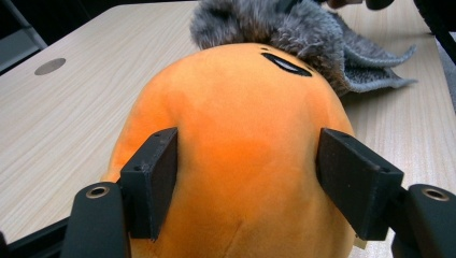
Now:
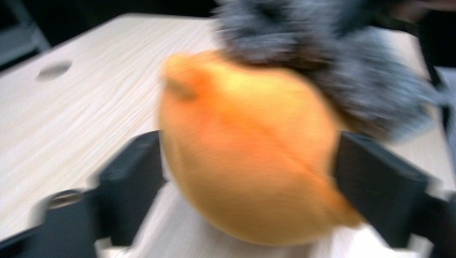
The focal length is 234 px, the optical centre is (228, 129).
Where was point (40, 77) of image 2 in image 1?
[37, 73]
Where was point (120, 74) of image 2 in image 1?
[115, 63]
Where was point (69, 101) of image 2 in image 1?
[65, 94]
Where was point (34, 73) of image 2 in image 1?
[32, 70]
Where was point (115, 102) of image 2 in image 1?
[110, 91]
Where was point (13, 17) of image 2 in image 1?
[13, 20]
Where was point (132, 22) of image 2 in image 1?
[125, 11]
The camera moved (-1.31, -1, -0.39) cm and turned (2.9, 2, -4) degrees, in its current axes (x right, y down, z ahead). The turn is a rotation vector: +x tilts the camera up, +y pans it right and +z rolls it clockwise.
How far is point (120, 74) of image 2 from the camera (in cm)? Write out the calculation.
Same point in image 1: (115, 63)
Lens distortion: small
Without the rotation = (115, 63) rotated by (-2.9, -2, 4) degrees = (111, 67)
Shift in x = 111 - 120 = -9 px, too small to triangulate
Depth by eye ≈ 34.3 cm
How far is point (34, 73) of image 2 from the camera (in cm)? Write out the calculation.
Same point in image 1: (32, 70)
Lens distortion: small
Without the rotation = (32, 70) rotated by (-2.9, -2, 4) degrees = (25, 67)
Shift in x = 25 - 34 = -9 px, too small to triangulate
Depth by eye ≈ 37.7 cm
